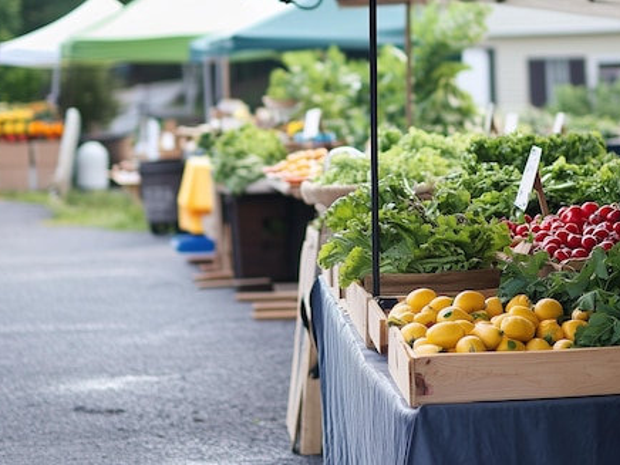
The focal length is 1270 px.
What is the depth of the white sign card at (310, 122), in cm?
1112.5
